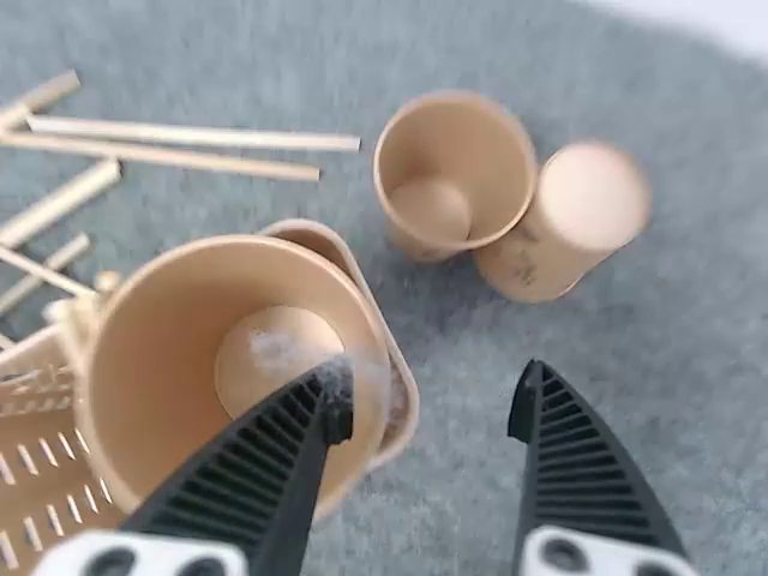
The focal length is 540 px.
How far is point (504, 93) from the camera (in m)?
0.350
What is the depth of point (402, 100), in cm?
34.5
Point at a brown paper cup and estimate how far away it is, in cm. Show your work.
Position in the image: (591, 207)
Endpoints: (499, 290), (630, 159)
Size in pixels = √((630 − 499)² + (290 − 159)²) = 185 px
True size ≈ 9.8 cm
Depth = focal length × true size ÷ size in pixels = 540 × 9.8 ÷ 185 = 28.6 cm
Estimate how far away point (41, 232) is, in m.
0.312
